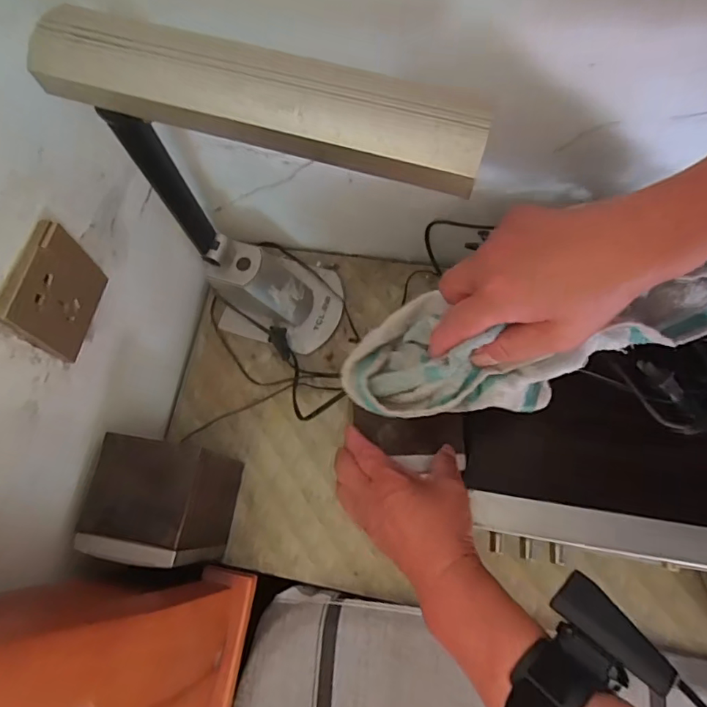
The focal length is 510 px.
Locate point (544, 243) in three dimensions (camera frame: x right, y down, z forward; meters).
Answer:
(0.104, -0.060, 0.277)

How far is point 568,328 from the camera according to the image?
0.924 feet

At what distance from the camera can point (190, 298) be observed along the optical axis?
22.31 inches

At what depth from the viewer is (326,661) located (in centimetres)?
48.8

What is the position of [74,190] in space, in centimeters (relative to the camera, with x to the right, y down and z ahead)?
(-23.7, -13.9, 41.9)

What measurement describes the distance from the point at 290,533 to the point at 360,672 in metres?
0.150

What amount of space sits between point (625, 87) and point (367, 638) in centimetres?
52.3

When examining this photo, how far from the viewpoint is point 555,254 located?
269 mm

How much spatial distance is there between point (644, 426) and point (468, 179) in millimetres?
305

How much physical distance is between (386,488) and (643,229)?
24.1cm

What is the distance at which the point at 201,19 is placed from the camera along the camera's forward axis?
0.370 metres

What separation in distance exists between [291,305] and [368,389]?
283 mm

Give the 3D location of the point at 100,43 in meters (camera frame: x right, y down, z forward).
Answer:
(-0.147, -0.181, 0.284)

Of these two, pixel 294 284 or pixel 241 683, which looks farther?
pixel 294 284

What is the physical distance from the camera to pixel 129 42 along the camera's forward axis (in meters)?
0.283

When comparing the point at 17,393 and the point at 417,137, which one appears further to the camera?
the point at 17,393

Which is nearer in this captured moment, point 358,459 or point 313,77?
point 313,77

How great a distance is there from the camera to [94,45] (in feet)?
0.931

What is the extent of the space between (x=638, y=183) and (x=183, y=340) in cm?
49.2

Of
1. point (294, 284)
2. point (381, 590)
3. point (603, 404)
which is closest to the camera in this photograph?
point (603, 404)

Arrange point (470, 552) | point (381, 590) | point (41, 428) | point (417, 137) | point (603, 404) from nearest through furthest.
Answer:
point (417, 137) → point (470, 552) → point (41, 428) → point (603, 404) → point (381, 590)

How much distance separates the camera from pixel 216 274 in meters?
0.571

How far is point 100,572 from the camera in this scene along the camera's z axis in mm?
454
